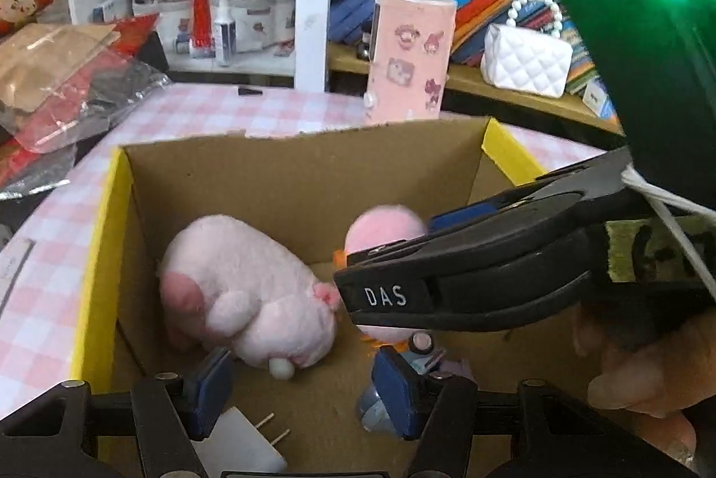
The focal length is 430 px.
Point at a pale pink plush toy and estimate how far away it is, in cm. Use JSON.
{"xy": [230, 285], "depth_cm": 21.5}
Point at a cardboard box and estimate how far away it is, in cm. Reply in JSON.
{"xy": [300, 189], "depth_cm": 26.3}
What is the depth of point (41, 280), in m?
0.297
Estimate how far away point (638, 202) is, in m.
0.066
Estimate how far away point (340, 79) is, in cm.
56.5
